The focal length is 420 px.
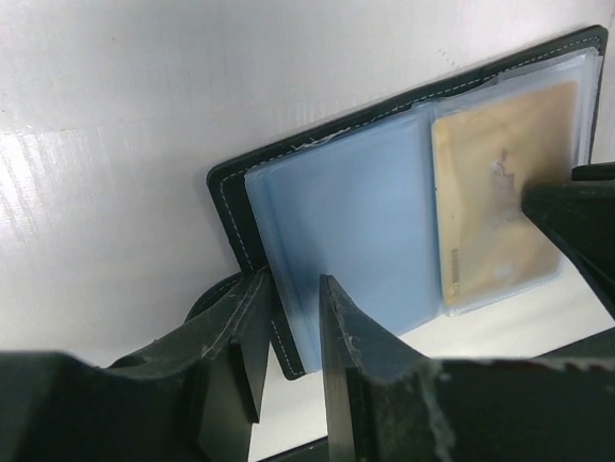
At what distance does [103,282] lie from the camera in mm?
132

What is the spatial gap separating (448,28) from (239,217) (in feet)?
0.304

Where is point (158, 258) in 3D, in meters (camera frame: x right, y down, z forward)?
(-0.049, 0.009, 0.136)

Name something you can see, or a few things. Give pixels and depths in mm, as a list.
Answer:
- card holder [333,223]: 148 mm

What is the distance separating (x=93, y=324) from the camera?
0.137 meters

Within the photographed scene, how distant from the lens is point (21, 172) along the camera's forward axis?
0.110 metres

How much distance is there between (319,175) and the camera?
0.455ft

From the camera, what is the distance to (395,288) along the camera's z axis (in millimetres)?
172

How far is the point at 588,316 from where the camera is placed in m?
0.260

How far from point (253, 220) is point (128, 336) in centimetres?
6.1

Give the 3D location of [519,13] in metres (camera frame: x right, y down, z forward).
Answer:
(0.074, -0.076, 0.144)

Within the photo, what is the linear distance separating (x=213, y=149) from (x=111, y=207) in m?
0.035

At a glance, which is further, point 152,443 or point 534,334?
point 534,334

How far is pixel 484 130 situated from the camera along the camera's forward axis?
0.491 ft

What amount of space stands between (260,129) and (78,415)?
105 millimetres

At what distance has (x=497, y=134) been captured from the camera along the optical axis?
0.497 feet

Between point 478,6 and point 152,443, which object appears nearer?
point 152,443

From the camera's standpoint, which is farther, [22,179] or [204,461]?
[22,179]
